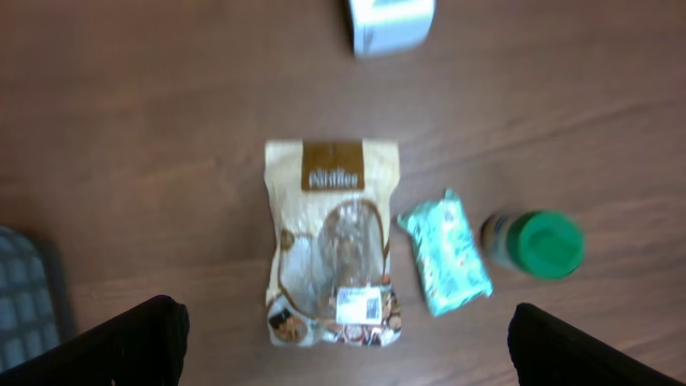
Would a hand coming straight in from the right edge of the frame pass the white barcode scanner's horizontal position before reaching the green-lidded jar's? no
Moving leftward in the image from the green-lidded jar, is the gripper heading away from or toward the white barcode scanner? toward
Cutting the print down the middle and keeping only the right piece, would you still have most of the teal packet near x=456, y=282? yes
